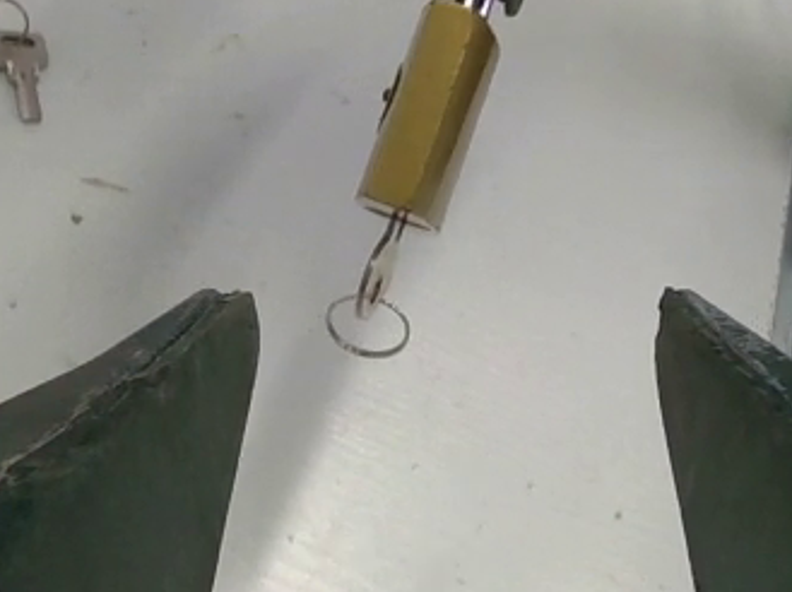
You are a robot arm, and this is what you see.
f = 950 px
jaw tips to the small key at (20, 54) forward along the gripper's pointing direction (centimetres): 16.1
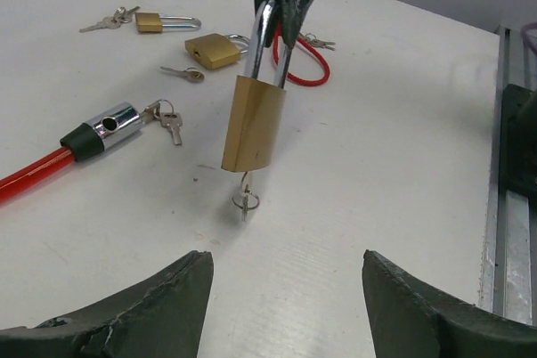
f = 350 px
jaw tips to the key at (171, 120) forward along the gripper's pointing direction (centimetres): 18.0
